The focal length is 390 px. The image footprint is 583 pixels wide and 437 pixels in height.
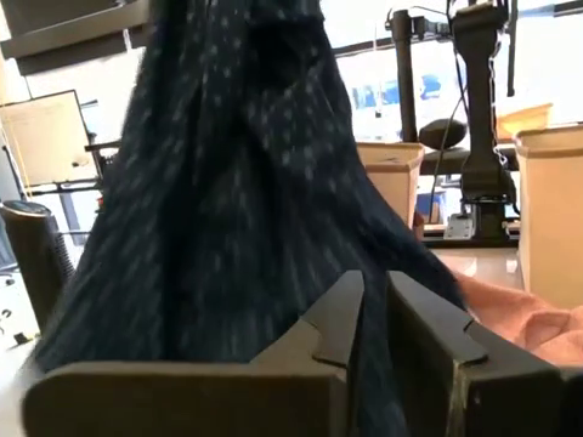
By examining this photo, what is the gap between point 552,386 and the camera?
0.109 ft

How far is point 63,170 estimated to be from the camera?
134.62 inches

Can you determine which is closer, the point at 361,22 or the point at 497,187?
the point at 497,187

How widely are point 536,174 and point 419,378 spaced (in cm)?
40.5

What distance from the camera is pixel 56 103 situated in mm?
3308

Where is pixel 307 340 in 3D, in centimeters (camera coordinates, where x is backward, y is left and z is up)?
(-6.7, -0.3, -2.1)

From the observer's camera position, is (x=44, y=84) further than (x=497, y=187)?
Yes

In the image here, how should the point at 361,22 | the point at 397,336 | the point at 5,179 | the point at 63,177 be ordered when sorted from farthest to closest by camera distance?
the point at 5,179 > the point at 63,177 > the point at 361,22 > the point at 397,336

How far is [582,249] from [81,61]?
4.347 metres

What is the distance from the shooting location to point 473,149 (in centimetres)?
66.5

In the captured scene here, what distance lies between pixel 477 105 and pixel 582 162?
0.305 metres

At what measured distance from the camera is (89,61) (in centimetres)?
377.9

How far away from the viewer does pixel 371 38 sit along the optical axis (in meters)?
2.837

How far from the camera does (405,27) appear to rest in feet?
3.269

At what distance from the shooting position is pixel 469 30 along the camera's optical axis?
23.81 inches

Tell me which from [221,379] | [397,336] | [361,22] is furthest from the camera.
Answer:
[361,22]

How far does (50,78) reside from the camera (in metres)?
3.984

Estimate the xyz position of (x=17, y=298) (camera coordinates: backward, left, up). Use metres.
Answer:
(-3.420, 2.231, -0.653)

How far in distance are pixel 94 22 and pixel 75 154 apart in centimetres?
124.6

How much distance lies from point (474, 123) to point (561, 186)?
301 mm

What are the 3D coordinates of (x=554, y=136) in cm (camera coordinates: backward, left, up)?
(-42.1, -30.2, 9.4)

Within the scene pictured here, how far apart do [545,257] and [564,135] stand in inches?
5.56

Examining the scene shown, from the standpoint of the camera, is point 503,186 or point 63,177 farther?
point 63,177
